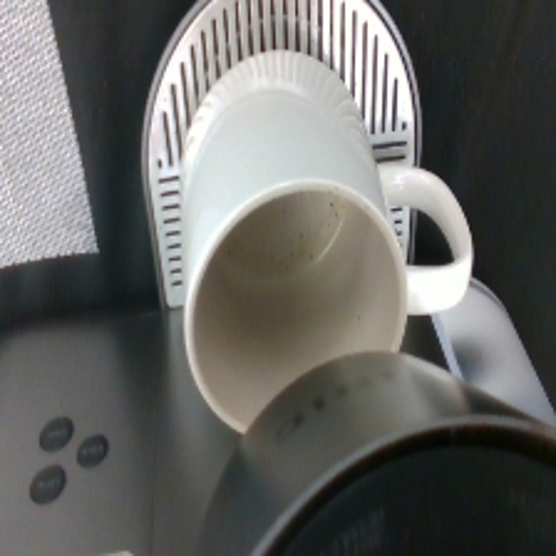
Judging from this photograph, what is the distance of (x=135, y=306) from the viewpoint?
0.363 meters

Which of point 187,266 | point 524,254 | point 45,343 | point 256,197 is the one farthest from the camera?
point 524,254

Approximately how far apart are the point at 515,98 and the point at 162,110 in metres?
0.201

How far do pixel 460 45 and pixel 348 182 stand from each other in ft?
0.452

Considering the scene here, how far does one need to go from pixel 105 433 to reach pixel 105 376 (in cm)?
3.0

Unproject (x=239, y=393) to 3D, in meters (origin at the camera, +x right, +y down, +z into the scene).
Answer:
(-0.023, 0.036, 0.288)

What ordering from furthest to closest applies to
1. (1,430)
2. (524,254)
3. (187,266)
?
(524,254) > (1,430) > (187,266)

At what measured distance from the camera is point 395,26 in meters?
0.330

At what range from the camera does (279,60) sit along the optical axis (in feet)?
0.959

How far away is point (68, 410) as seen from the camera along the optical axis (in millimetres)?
315

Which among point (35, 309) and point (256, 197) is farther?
point (35, 309)

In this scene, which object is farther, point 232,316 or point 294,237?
point 294,237

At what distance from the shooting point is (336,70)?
12.24 inches

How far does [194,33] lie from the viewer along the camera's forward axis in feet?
0.968

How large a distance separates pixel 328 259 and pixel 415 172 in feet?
0.187

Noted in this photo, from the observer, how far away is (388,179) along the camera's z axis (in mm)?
315

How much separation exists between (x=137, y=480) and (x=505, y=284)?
253 mm

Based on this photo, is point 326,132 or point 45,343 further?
point 45,343

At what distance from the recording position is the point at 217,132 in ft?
0.922

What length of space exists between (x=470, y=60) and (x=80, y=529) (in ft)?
0.848

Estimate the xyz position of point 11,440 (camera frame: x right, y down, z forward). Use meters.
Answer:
(-0.137, 0.054, 0.307)

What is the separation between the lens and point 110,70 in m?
0.321

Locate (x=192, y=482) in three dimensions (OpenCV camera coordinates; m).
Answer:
(-0.044, 0.063, 0.283)
